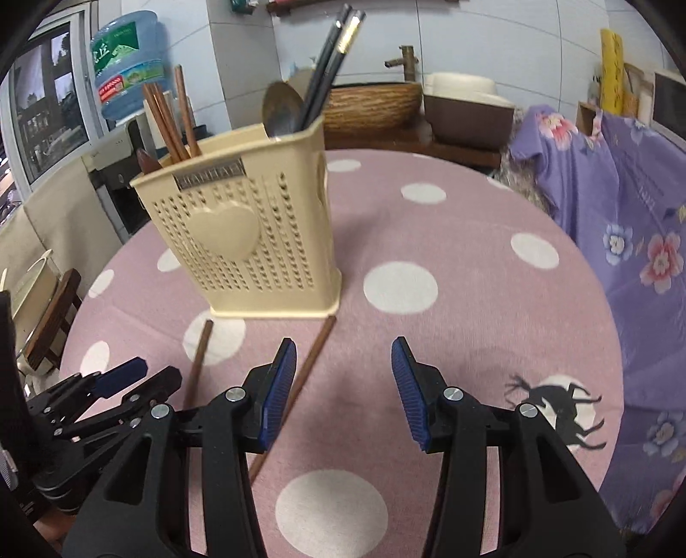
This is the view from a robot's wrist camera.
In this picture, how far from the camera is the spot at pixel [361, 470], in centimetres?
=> 13.6 centimetres
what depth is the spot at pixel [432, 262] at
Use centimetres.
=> 26.7 centimetres
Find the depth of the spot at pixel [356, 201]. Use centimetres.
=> 37.7 centimetres
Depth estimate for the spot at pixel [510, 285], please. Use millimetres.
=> 229 millimetres
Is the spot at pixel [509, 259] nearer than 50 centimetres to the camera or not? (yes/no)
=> yes
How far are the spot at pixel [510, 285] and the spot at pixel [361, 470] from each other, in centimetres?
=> 21.6 centimetres
